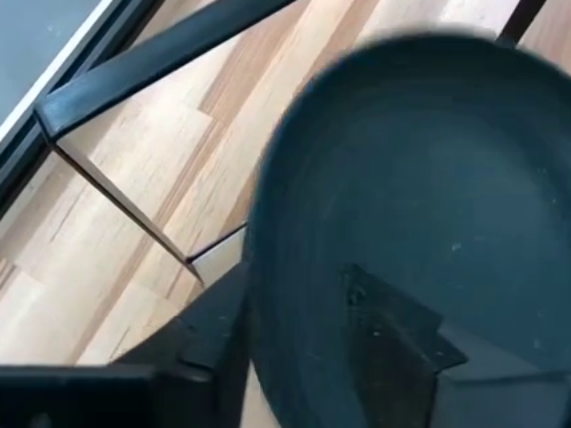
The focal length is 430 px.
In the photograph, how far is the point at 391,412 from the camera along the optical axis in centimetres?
7.4

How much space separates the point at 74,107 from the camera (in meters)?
0.093

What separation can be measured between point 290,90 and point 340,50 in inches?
1.92

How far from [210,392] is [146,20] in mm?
322

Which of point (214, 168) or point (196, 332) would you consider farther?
point (214, 168)

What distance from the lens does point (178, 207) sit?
274mm

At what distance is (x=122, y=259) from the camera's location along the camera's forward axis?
0.265 meters

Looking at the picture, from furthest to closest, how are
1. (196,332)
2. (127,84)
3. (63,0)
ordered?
(63,0), (127,84), (196,332)

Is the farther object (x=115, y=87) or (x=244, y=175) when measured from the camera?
(x=244, y=175)

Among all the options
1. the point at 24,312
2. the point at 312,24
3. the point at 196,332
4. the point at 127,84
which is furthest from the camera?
the point at 312,24

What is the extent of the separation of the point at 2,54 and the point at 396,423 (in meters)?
1.609

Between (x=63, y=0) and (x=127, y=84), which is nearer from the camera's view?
(x=127, y=84)

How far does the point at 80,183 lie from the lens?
28.0cm

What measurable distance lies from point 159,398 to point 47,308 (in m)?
0.263

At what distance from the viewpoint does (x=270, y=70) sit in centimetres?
30.4

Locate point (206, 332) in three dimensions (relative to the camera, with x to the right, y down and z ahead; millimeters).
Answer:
(-12, 19, 67)

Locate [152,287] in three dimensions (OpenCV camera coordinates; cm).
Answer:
(-8.1, 4.5, 26.0)

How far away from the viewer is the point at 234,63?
0.306 metres

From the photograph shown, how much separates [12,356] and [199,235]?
131 millimetres

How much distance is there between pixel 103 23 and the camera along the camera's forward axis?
0.965ft

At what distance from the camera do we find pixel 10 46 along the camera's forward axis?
129.7 cm

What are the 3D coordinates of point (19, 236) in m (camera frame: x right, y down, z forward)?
(-0.172, 0.015, 0.269)
